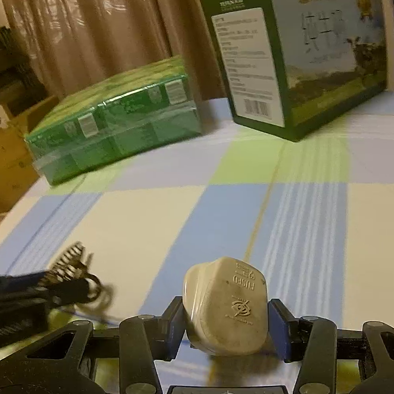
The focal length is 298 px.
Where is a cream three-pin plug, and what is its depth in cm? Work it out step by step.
Pixel: (228, 308)
Endpoints: (225, 256), (225, 355)
Size in pixels = 355 - 256 = 99 px
Real size ≈ 4.5 cm
Distance = focal length * real size / size in pixels = 298 * 4.5 / 99 = 13.5 cm
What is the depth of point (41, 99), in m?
1.466
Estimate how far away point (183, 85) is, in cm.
35.8
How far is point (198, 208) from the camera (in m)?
0.291
